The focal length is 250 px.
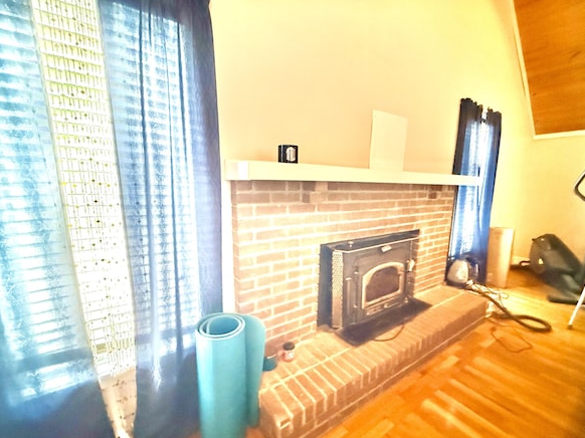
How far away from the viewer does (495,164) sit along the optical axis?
267 cm

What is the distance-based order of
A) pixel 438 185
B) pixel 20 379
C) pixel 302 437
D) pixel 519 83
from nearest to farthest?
pixel 20 379, pixel 302 437, pixel 438 185, pixel 519 83

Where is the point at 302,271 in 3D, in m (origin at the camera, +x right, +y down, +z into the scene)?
(0.06, 0.32, 1.49)

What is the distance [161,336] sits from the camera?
3.63ft

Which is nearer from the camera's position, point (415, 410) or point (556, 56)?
point (415, 410)

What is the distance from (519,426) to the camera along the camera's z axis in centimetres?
115

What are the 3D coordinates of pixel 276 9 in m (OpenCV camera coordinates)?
(-0.07, -1.04, 1.28)

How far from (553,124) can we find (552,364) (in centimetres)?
306

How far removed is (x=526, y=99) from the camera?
3.01m

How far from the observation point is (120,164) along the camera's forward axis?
3.17 feet

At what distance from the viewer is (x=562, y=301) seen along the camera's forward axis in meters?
2.33

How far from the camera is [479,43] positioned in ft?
7.52

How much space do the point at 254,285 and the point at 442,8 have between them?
8.17 ft

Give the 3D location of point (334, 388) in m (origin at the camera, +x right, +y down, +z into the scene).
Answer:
(0.20, 0.82, 1.17)

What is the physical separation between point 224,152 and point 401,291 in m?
1.63

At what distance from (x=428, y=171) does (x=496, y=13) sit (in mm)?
1766

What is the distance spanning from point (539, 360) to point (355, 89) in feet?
7.17

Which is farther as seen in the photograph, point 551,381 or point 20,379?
point 551,381

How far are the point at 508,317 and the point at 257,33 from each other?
9.35 ft

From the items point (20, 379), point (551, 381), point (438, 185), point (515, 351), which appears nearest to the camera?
point (20, 379)

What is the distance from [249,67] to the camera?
4.10ft

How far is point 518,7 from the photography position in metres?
2.50

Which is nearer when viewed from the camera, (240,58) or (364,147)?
(240,58)
